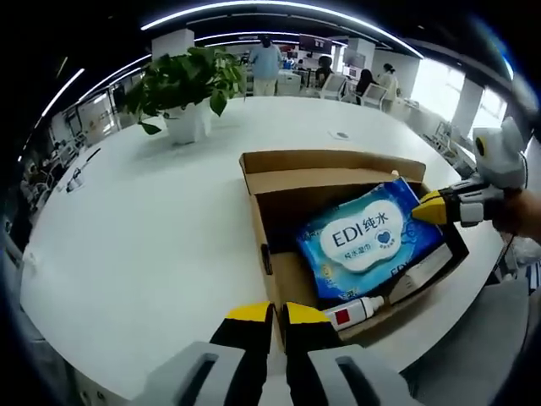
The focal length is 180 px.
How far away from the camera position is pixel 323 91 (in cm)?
195.2

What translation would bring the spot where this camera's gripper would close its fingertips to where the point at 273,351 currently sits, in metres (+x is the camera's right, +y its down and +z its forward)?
(-0.004, 0.098, 0.037)

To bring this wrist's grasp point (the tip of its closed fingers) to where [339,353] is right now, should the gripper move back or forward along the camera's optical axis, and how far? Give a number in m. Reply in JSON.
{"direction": "back", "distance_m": 0.074}

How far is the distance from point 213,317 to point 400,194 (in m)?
0.277

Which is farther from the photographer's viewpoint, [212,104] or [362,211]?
[212,104]

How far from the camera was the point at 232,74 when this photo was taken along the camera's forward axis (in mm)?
353

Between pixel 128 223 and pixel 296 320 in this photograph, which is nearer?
pixel 296 320

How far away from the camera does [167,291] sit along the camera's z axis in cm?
19.4

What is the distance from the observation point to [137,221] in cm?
26.4

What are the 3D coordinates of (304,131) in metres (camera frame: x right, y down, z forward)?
(0.081, -0.278, 0.508)

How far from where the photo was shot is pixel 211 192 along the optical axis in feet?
1.033

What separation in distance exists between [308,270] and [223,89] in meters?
0.465

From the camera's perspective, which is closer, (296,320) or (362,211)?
(296,320)

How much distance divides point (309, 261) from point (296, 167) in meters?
0.204

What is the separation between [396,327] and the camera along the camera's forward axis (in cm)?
17.2

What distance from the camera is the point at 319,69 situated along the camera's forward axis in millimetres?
1835

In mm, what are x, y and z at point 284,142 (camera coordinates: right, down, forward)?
(15, -209, 450)

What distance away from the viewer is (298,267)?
0.740 ft

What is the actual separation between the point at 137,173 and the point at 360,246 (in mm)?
530

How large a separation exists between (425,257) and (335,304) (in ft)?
0.443

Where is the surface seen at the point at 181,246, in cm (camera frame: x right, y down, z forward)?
(-14.8, 4.0, 24.0)

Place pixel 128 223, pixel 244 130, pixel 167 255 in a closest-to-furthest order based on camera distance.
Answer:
1. pixel 167 255
2. pixel 128 223
3. pixel 244 130

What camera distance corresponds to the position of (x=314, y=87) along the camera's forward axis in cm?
203.8

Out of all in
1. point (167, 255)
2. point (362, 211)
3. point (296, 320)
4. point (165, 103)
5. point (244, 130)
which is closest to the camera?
point (296, 320)

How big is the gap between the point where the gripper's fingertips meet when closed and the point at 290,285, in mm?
92

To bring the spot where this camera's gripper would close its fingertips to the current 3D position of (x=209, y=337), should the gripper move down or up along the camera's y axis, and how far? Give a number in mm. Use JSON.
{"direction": "down", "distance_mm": 89}

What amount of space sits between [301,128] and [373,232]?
18.06 inches
